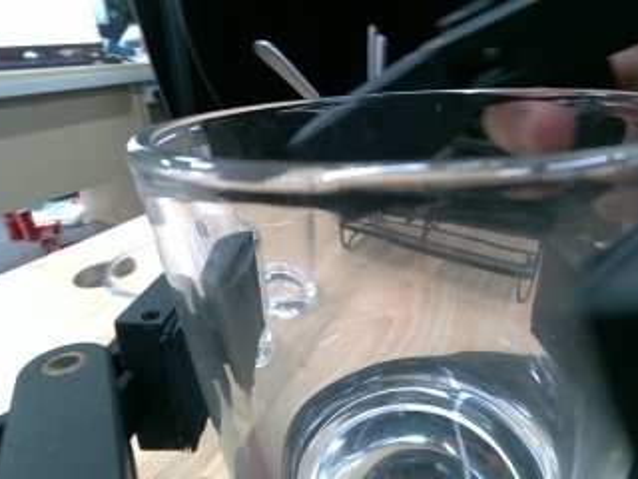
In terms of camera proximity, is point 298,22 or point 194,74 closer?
point 298,22

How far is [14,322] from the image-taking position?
1.177 ft

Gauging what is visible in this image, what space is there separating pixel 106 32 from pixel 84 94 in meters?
0.49

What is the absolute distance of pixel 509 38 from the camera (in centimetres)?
10.1

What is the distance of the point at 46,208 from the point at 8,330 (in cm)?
218.6

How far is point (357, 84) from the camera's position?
125.8 cm

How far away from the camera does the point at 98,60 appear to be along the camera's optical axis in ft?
5.94

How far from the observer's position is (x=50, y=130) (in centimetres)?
154.3

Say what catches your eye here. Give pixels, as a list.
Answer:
- glass (415, 300)
- wire rack (455, 234)

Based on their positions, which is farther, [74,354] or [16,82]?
[16,82]

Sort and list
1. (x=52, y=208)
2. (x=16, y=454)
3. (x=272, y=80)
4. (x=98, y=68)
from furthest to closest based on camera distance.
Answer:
1. (x=52, y=208)
2. (x=98, y=68)
3. (x=272, y=80)
4. (x=16, y=454)

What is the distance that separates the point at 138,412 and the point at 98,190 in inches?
90.97

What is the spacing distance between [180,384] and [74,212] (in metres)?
2.48

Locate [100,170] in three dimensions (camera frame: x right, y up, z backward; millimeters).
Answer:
(-828, 263, -1729)

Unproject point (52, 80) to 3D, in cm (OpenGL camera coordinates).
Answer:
(-87.6, 52.6, -150.9)

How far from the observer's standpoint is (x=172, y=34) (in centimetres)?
139.2

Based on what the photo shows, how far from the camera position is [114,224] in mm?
2200

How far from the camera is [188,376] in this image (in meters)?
0.09
